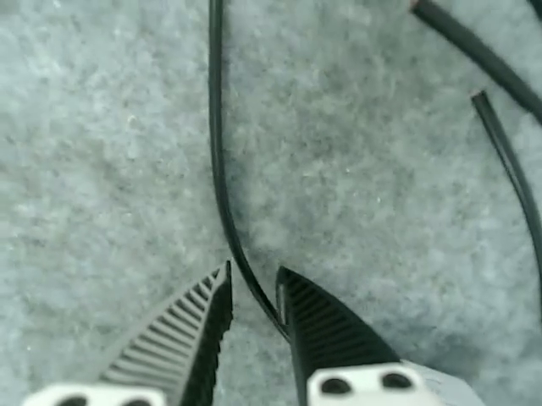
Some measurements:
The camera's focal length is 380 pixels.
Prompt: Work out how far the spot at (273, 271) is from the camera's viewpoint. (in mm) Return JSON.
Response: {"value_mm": 115}

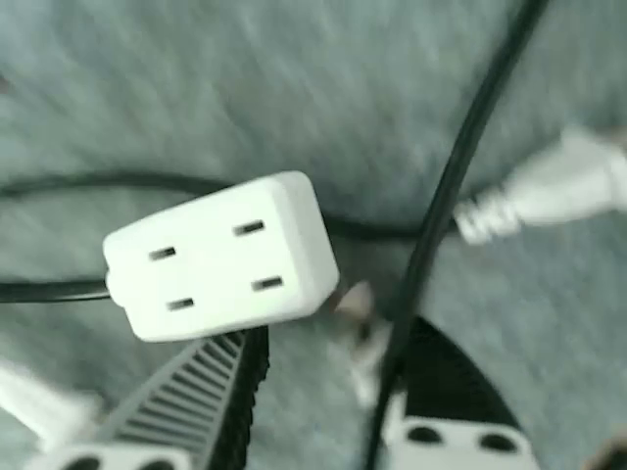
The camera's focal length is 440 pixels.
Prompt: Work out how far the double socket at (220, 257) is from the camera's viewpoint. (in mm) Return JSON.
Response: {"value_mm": 87}

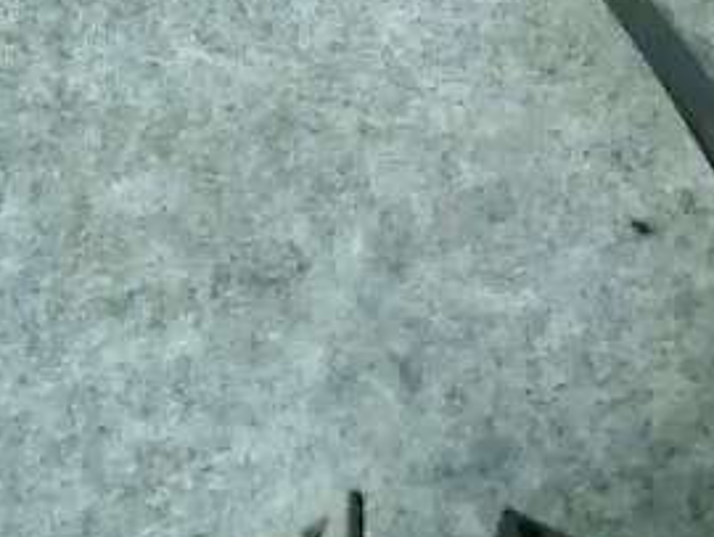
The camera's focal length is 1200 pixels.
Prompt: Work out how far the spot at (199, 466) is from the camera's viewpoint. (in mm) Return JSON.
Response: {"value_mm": 134}

